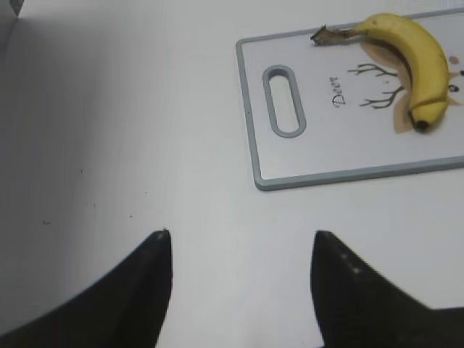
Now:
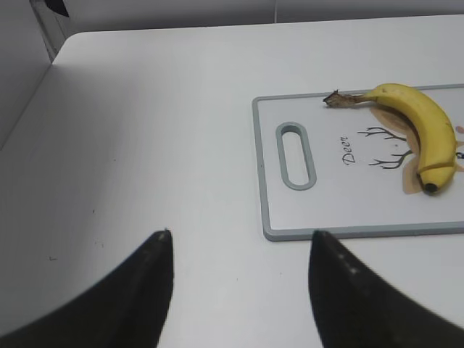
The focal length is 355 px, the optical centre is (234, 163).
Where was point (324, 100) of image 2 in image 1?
[312, 38]
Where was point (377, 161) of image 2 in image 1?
[368, 101]
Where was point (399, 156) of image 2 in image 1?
[391, 94]
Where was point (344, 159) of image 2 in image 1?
[334, 101]
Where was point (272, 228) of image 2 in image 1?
[263, 178]
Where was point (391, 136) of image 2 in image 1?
[382, 73]
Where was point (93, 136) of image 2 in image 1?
[71, 94]
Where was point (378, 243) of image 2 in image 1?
[369, 184]
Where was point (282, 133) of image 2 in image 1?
[269, 77]
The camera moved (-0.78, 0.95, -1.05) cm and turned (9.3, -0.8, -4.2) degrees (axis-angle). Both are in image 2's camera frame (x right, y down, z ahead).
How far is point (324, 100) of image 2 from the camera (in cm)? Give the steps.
Same point in image 1: (312, 38)
Lens distortion: small
Without the rotation = (312, 38) rotated by (-9.3, 0.8, 4.2) degrees = (320, 105)
Shift in y = 105 − 100 = 5 px, too small to triangulate
Depth ≈ 48.6 cm
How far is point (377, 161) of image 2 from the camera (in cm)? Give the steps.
Same point in image 1: (368, 101)
Lens distortion: small
Without the rotation = (368, 101) rotated by (-9.3, 0.8, 4.2) degrees = (374, 169)
Shift in y = 169 − 161 = 8 px, too small to triangulate
Depth ≈ 43.0 cm
